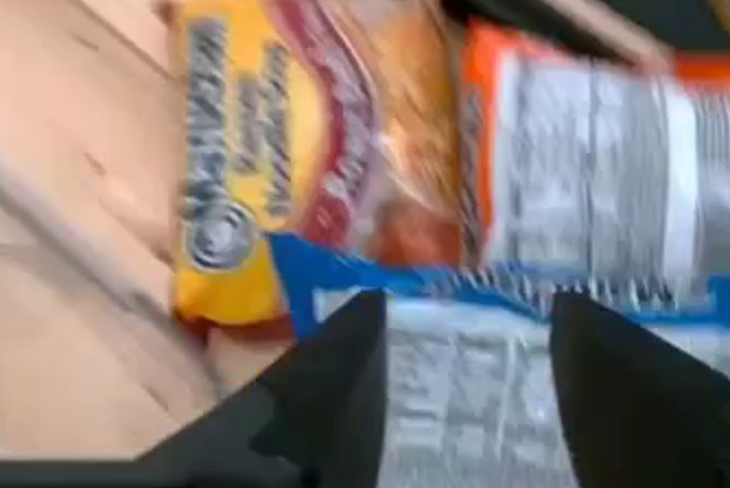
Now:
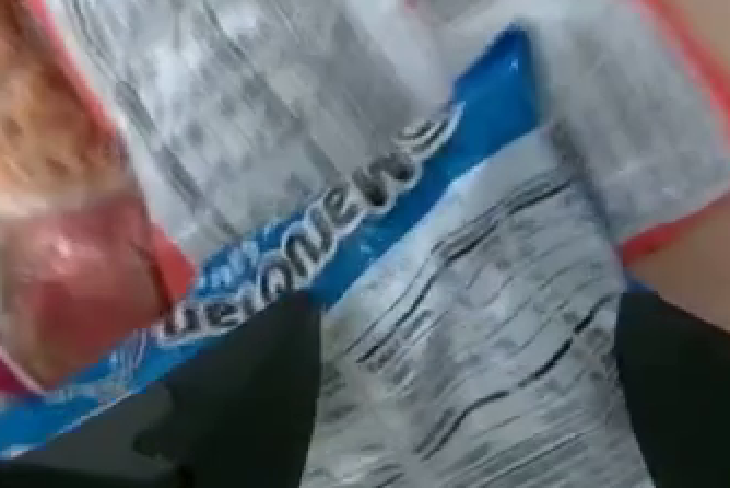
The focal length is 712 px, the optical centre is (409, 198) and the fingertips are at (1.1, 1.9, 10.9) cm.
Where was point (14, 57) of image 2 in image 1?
[445, 111]
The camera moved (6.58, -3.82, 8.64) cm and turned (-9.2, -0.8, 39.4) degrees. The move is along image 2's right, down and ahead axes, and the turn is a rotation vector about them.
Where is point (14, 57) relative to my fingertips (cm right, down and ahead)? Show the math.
In image 1: (445, 111)
Lens distortion: small
Without the rotation = (445, 111) rotated by (9.2, 0.8, -39.4) degrees = (351, -6)
Parallax in x = 351 − 14 = 337 px
Pixels from centre = 351 − 409 = -58 px
Depth = (focal length × move right − pixels from centre × move ahead) ÷ parallax = (712 × 6.58 − (-58) × 8.64) ÷ 337 = (4684.96 − (-501.12)) ÷ 337 = 5186.08 ÷ 337 = 15.4 cm
Right of the camera ≈ -8.7 cm
Down from the camera ≈ -3.1 cm
From the fingertips = (right, down, depth) − fingertips = (-8.7, -3.1, 15.4) − (1.1, 1.9, 10.9) = (-9.8, -5.0, 4.5) cm
Is that point where the fingertips would close? no
